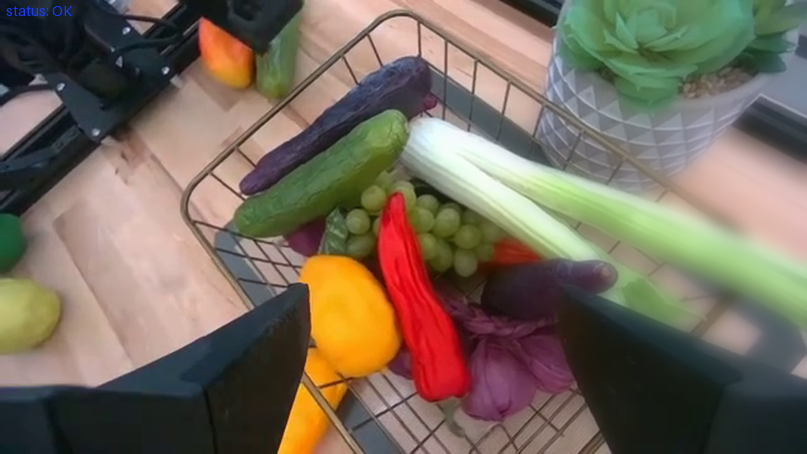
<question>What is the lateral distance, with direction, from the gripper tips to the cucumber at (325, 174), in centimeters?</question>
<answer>About 5.9 centimetres left, I think.</answer>
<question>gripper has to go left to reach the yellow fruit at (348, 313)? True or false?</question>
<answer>True.</answer>
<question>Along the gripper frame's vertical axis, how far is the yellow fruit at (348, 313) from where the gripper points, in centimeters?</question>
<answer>Go 7.0 centimetres down.</answer>
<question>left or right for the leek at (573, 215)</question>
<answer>I'm going with right.</answer>
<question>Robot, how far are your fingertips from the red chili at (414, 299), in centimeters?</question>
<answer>I estimate 13.7 centimetres.</answer>
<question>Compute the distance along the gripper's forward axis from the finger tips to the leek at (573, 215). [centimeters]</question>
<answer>12.1 centimetres in the pointing direction.</answer>
